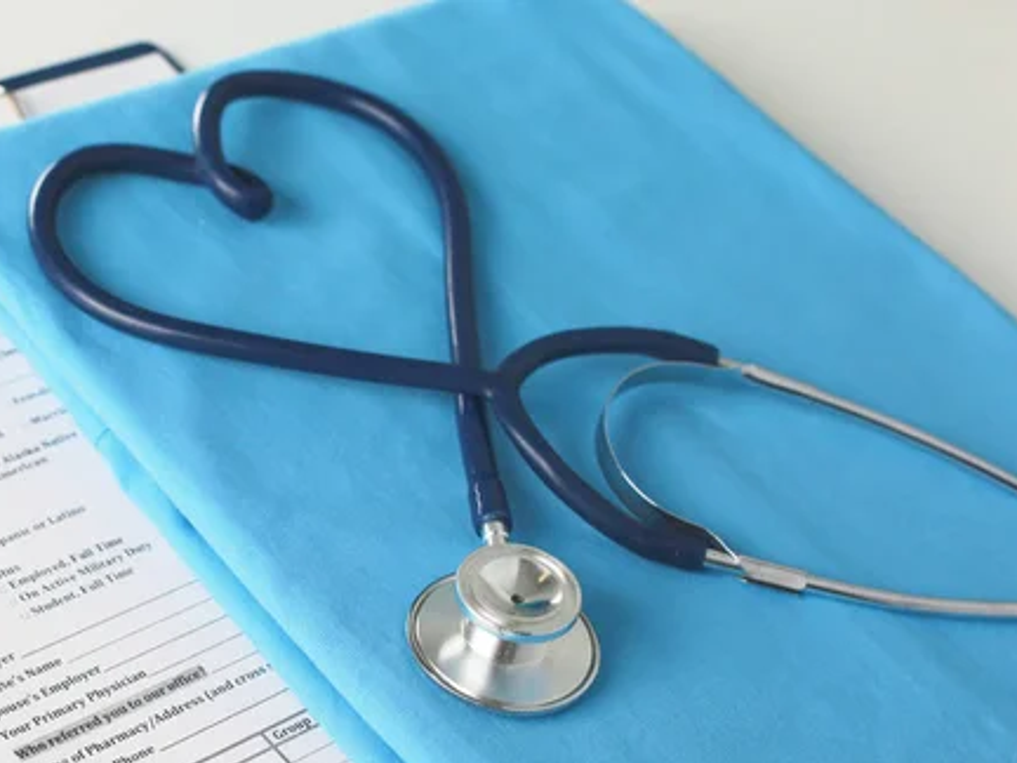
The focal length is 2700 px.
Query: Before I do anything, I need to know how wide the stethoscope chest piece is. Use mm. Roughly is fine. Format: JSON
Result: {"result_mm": 44}
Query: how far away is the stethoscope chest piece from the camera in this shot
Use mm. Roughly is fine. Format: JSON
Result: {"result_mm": 700}
